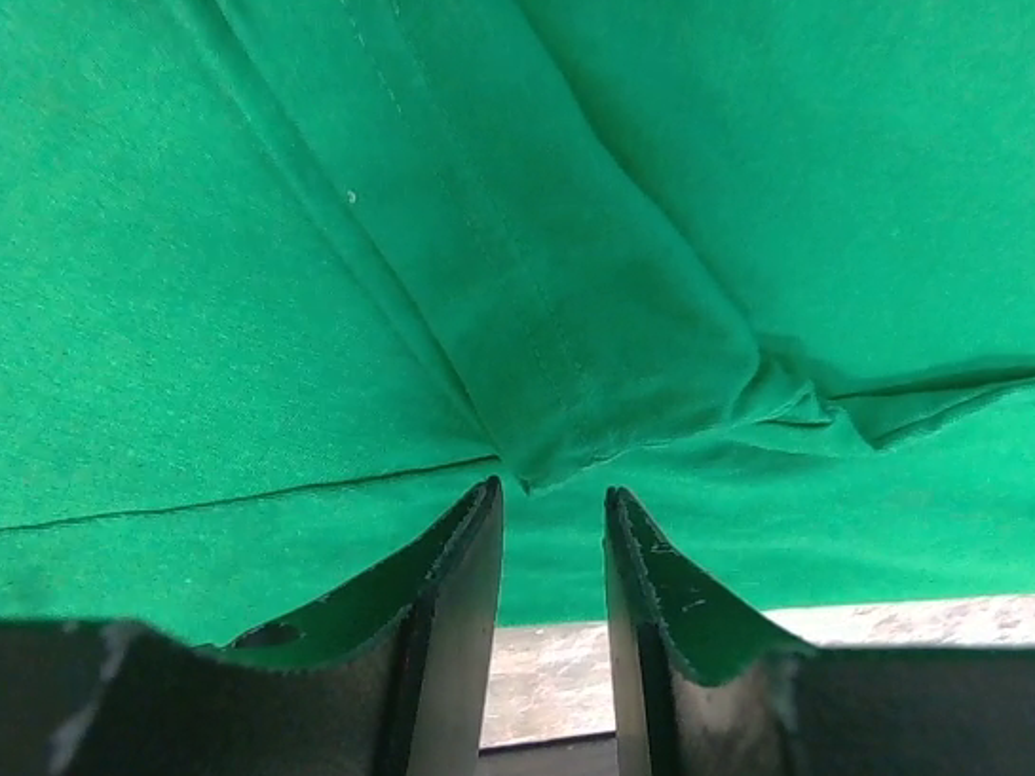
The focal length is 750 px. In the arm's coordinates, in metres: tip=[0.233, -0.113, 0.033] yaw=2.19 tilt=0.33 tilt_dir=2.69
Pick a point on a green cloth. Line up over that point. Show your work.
Green cloth: at (798, 247)
Where the gripper would land: (529, 432)
Error right in the picture ≈ 0.061 m
Error up in the picture ≈ 0.034 m
Picture right, in the arm's axes = (cos(yaw), sin(yaw)) = (cos(2.19), sin(2.19)) = (-0.580, 0.814)
Picture up, in the arm's axes = (-sin(yaw), cos(yaw)) = (-0.814, -0.580)
Move = error right · picture right + error up · picture up = 0.061 · (-0.580, 0.814) + 0.034 · (-0.814, -0.580) = (-0.063, 0.030) m
New position = tip + move = (0.233, -0.113) + (-0.063, 0.030) = (0.170, -0.083) m
Distance to move = √((-0.063)² + 0.030²) = 0.070 m
Lined up to begin with (within 0.02 m)? 0.070 ≥ 0.02, so no
